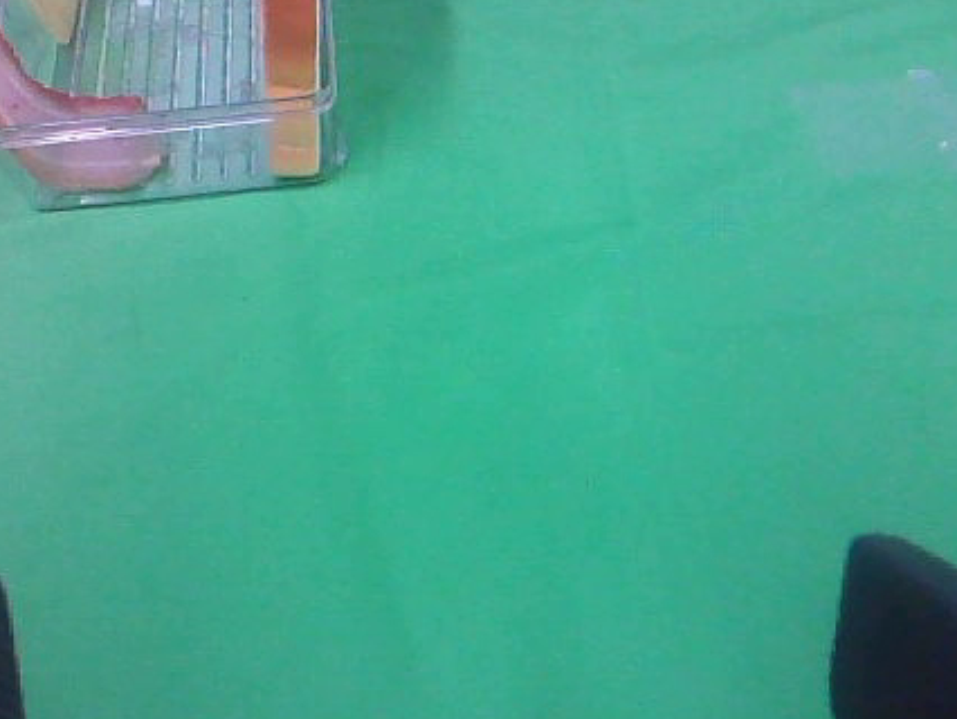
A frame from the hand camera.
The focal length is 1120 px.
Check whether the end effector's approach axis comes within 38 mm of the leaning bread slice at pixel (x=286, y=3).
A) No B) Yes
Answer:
A) No
